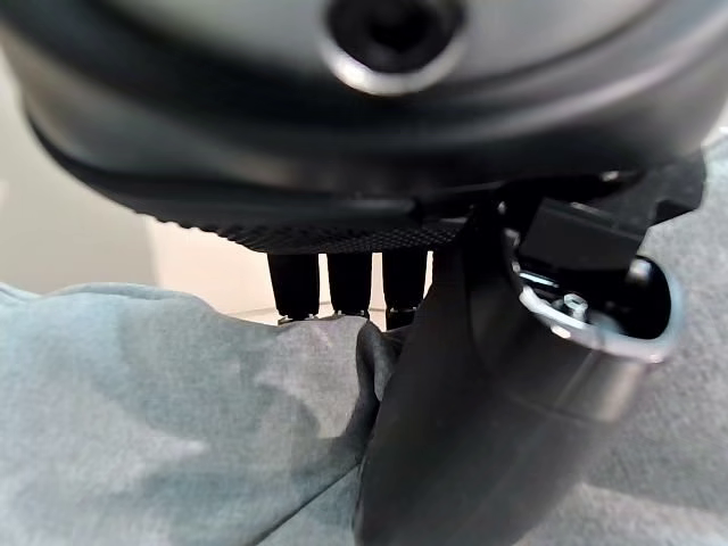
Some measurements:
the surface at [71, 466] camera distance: 9.7 centimetres
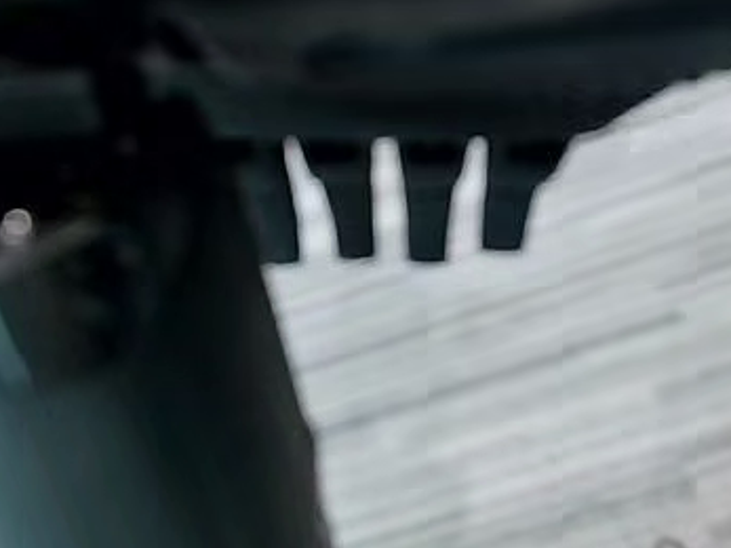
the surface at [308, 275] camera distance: 72.8 centimetres
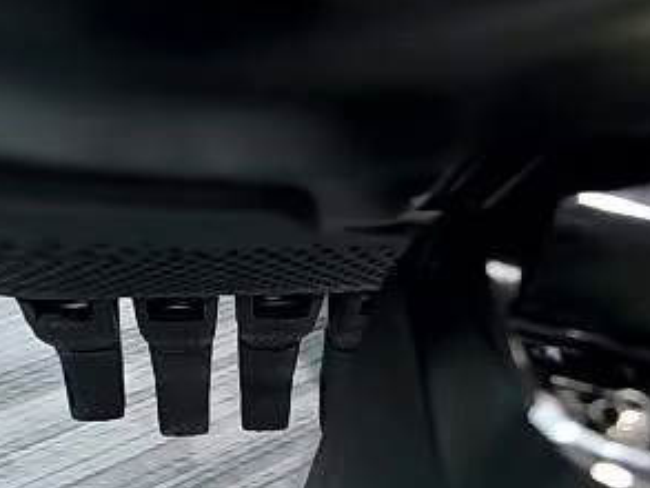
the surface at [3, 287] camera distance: 8.4 centimetres
